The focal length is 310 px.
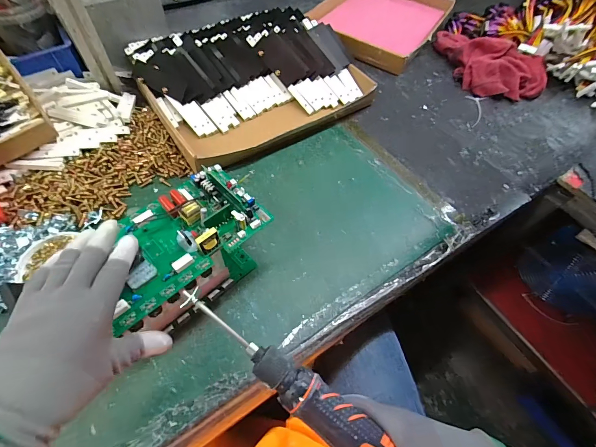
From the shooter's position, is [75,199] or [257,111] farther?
[257,111]

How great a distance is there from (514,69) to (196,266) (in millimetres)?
797

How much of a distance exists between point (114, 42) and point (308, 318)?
66.3cm

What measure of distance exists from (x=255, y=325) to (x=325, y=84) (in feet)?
1.680

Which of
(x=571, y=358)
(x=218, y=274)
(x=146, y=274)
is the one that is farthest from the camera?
(x=571, y=358)

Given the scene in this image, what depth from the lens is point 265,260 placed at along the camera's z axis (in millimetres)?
471

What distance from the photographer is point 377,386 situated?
0.483 metres

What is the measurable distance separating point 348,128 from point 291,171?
169 millimetres

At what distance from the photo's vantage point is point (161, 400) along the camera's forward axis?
0.369 meters

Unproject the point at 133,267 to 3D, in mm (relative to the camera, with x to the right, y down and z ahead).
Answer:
(-182, 50, 341)

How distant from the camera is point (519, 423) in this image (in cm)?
105.3

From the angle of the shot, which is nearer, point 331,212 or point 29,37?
point 331,212

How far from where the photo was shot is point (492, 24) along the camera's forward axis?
0.789 m

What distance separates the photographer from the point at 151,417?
14.13 inches

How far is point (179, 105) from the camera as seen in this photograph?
590 mm

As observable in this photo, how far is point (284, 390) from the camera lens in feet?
0.918

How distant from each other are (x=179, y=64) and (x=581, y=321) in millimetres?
1157

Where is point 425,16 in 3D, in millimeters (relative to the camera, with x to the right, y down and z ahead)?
(379, -615, 908)

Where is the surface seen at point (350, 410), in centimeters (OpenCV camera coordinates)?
(4.8, 17.1, 28.0)

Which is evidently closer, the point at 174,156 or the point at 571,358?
the point at 174,156

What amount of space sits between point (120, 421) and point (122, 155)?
40.9 centimetres

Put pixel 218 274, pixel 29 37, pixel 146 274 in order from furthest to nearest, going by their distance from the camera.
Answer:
pixel 29 37
pixel 218 274
pixel 146 274

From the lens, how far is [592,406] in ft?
2.478
